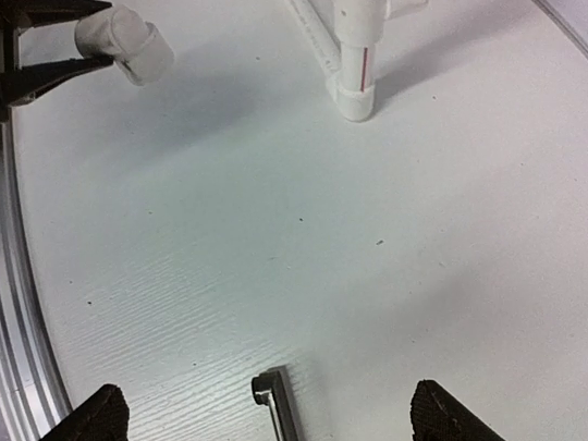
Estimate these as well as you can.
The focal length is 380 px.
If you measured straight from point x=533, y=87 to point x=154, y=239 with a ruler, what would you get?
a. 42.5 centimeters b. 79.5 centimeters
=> a
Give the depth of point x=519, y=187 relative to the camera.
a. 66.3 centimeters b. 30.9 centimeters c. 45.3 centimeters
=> b
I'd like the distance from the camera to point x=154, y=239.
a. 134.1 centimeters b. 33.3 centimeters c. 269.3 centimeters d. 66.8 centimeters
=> b
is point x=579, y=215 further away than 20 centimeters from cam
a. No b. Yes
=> b
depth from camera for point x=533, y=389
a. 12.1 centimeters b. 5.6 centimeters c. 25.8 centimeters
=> c
